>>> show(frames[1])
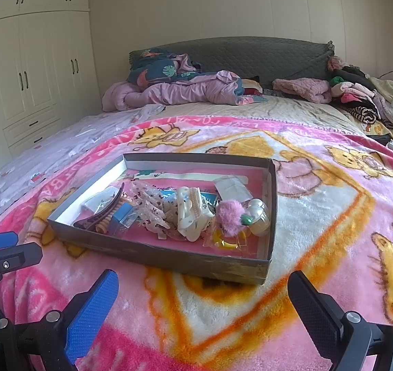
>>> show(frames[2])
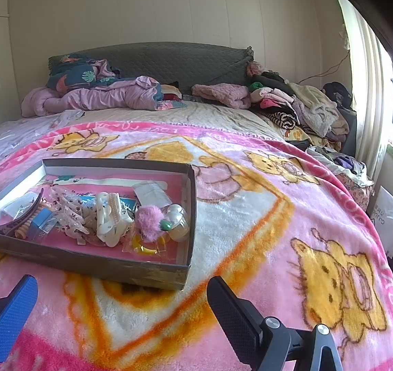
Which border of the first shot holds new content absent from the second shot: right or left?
left
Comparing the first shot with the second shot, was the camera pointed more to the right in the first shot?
no
